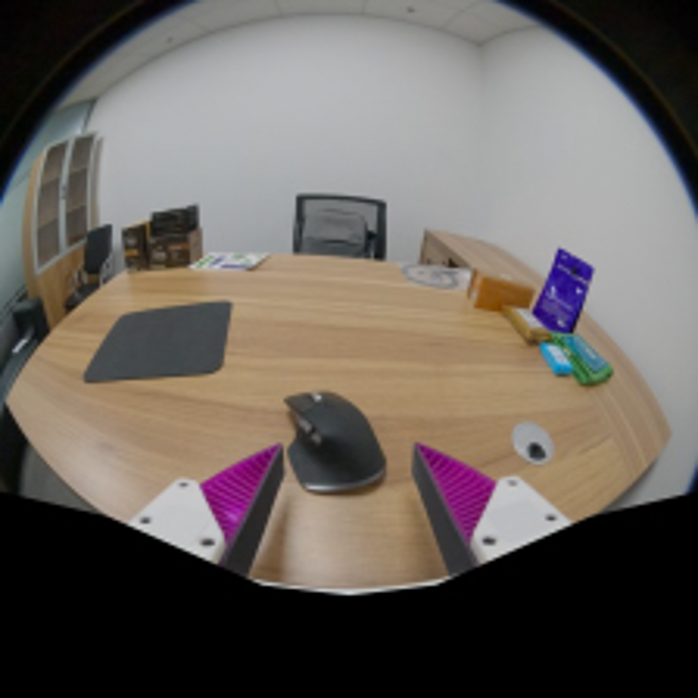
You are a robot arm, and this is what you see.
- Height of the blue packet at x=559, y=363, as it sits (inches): 0.8
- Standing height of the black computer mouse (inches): 1.7
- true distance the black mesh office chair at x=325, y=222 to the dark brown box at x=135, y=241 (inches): 29.8
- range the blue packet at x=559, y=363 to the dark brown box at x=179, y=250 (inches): 35.9
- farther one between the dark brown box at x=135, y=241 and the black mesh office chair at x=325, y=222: black mesh office chair
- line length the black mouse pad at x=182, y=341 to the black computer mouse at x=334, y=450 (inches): 11.7
